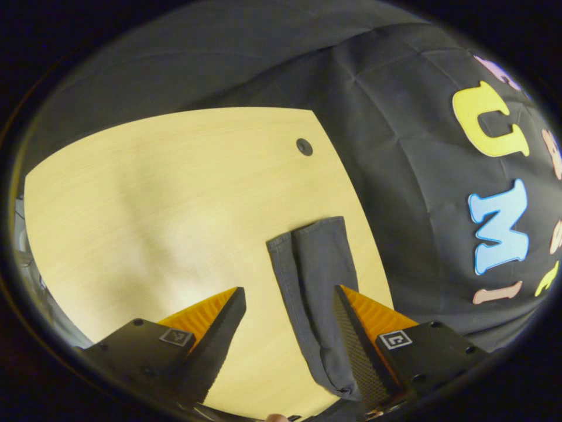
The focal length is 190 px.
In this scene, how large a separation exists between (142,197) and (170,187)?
40 mm

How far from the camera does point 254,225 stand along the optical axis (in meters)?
0.260

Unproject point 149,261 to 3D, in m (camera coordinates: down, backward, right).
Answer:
(0.066, -0.169, -0.154)

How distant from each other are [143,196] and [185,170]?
0.069m

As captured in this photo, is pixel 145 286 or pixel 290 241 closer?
pixel 145 286

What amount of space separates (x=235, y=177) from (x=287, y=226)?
0.384 ft

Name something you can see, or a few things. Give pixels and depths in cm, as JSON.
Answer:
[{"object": "light wooden table", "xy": [162, 200], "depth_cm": 19.6}]

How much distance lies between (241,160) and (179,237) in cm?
15.6

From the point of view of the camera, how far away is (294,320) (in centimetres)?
24.8

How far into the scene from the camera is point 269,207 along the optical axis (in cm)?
28.2

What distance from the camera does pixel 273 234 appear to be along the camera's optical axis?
27.4 cm

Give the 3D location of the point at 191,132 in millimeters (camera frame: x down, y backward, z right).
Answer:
(-134, -233, -136)

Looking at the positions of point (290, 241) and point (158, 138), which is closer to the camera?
point (158, 138)

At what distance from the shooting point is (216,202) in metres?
0.236

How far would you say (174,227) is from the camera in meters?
0.198

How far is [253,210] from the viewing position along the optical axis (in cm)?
26.6

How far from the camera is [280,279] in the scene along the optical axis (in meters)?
0.259
